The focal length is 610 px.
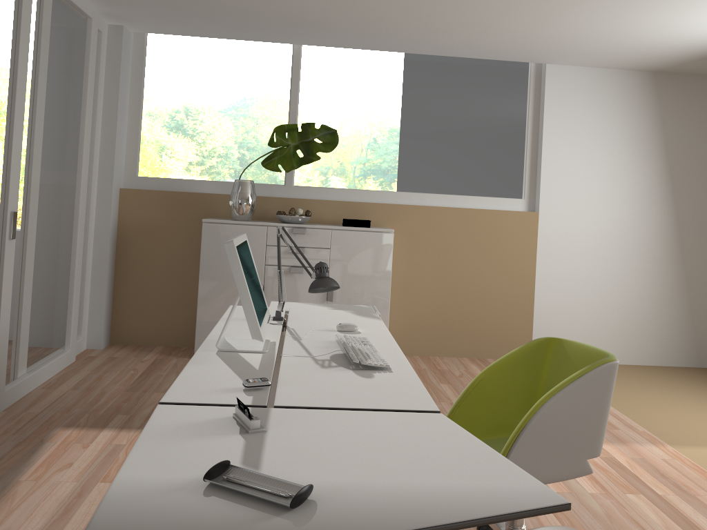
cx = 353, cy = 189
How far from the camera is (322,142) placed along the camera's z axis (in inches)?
211

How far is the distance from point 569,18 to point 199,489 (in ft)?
12.7

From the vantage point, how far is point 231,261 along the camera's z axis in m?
2.17

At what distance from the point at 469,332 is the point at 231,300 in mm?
2070

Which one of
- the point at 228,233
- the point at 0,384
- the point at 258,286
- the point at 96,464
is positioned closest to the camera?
the point at 258,286

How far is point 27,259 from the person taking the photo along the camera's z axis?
367 cm

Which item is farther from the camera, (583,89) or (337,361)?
(583,89)

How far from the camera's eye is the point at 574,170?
17.7 ft

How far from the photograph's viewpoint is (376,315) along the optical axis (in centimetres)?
323

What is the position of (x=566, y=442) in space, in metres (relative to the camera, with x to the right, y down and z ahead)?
(0.69, 0.82, 1.97)

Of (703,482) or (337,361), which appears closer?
(337,361)

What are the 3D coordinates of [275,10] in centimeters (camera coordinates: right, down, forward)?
(-55, -128, 433)

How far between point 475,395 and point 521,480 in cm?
90

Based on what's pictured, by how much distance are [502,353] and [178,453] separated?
4.38 meters

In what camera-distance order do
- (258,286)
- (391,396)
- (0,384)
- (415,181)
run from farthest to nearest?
(415,181) > (0,384) > (258,286) > (391,396)

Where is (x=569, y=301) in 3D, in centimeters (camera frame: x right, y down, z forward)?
(192, 99, 538)

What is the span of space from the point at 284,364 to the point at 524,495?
109cm

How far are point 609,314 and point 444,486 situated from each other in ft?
15.2

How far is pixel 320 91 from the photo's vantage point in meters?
5.36

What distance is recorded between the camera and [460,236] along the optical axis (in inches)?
209

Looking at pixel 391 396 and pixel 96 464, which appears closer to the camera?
pixel 391 396

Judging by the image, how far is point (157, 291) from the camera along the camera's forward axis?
5.11m

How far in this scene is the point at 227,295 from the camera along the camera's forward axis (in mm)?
4777
